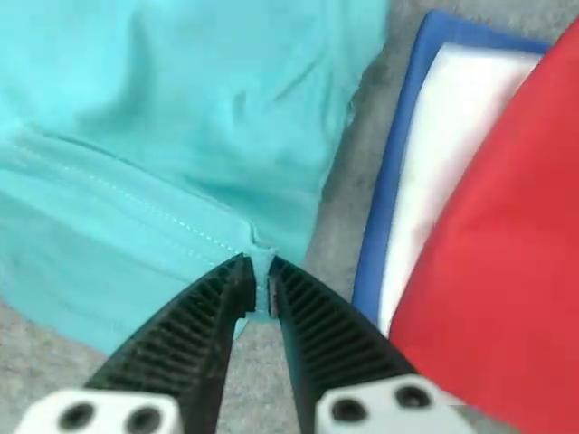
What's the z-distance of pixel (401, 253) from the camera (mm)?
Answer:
Approx. 164 millimeters
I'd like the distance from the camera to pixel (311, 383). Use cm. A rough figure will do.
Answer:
Approx. 8 centimeters
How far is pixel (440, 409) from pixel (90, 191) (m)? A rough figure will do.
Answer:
Approx. 0.16 meters
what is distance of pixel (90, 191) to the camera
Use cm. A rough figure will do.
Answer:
Approx. 18 centimeters
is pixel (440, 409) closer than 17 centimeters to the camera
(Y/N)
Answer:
Y
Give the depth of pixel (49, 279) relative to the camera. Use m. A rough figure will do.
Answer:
Approx. 0.19 meters
